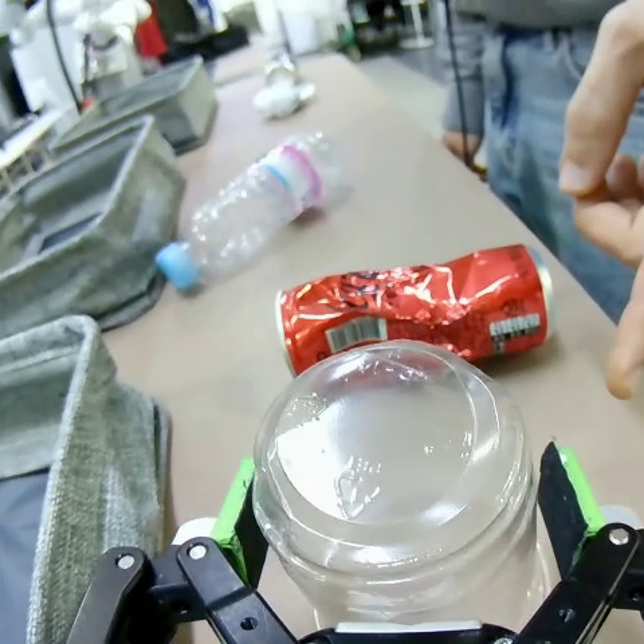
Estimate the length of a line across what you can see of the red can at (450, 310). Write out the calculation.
Actual size ≈ 12.3 cm
Endpoints: (283, 338), (552, 293)
Size in pixels = √((552 - 283)² + (338 - 293)²) = 273 px
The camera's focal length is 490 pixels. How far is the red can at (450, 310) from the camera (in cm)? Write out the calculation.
Depth = focal length × actual size / size in pixels = 490 × 12.3 / 273 = 22.1 cm
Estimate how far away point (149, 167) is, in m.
0.412
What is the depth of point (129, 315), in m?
0.336
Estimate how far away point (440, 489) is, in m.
0.105
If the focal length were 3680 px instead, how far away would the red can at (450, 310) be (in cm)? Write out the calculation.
Depth = focal length × actual size / size in pixels = 3680 × 12.3 / 273 = 165.8 cm
